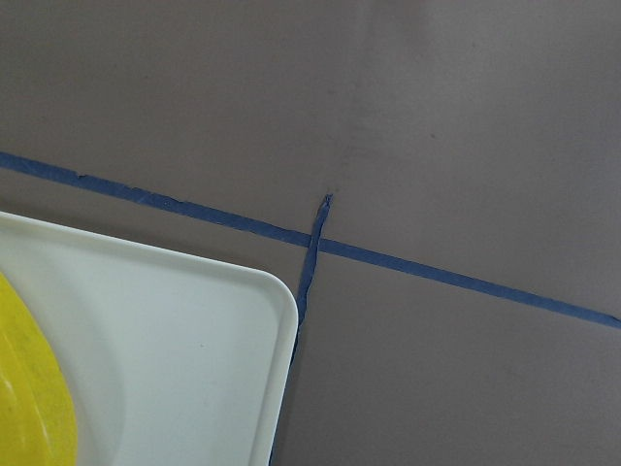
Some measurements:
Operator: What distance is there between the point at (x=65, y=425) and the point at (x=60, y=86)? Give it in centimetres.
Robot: 21.4 centimetres.
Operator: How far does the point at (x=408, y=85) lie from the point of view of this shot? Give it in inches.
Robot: 14.5 inches.
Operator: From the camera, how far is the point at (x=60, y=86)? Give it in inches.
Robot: 11.7 inches.
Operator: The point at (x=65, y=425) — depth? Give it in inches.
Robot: 10.4 inches.
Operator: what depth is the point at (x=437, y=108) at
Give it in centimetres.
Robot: 37.5 centimetres.
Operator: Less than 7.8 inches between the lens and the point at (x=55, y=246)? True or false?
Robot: False.
